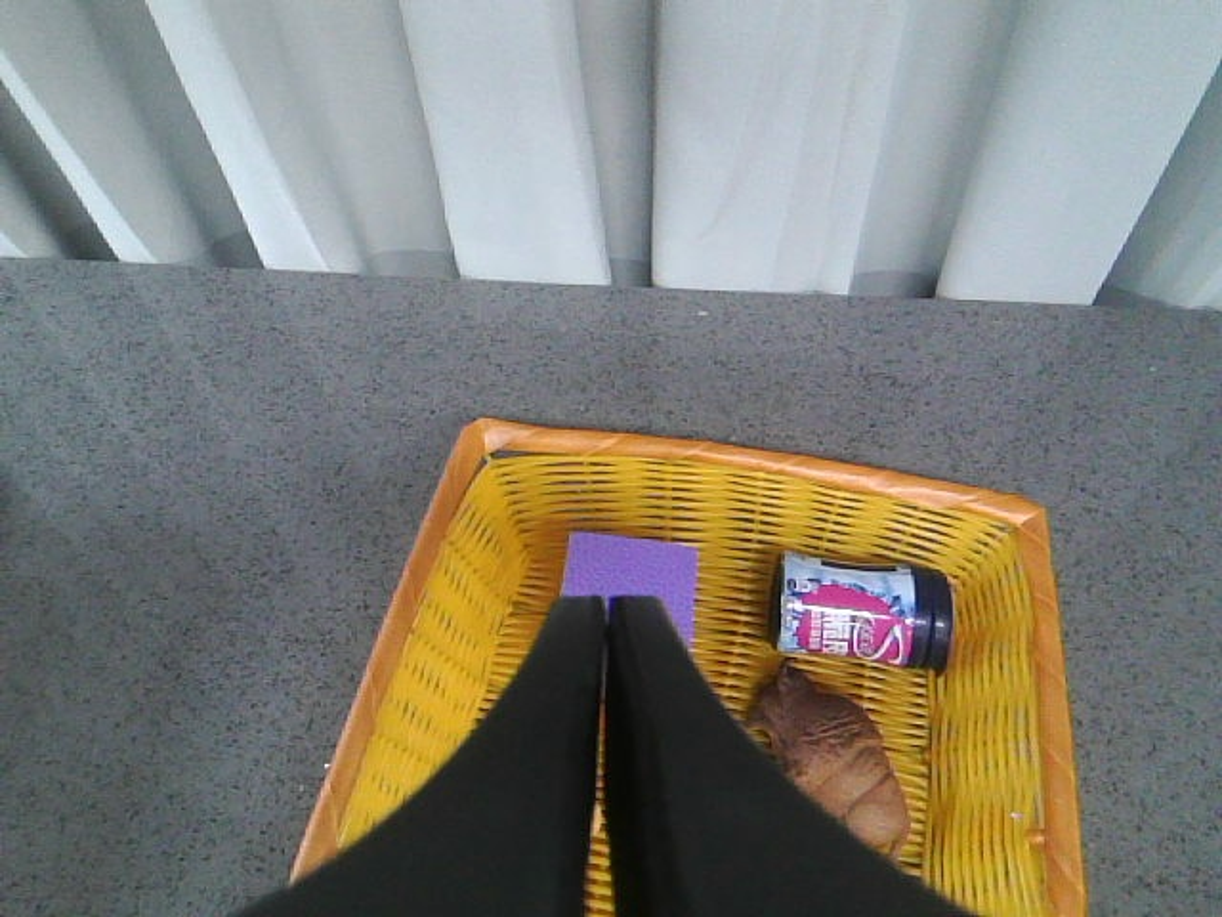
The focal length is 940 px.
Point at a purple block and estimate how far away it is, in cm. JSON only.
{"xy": [608, 564], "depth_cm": 42.7}
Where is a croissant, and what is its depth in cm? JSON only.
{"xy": [825, 740], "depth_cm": 41.2}
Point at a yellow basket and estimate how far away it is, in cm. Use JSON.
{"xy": [978, 740], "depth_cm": 41.3}
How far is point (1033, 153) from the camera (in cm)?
49.7
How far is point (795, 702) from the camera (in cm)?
42.8
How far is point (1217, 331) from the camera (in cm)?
57.6
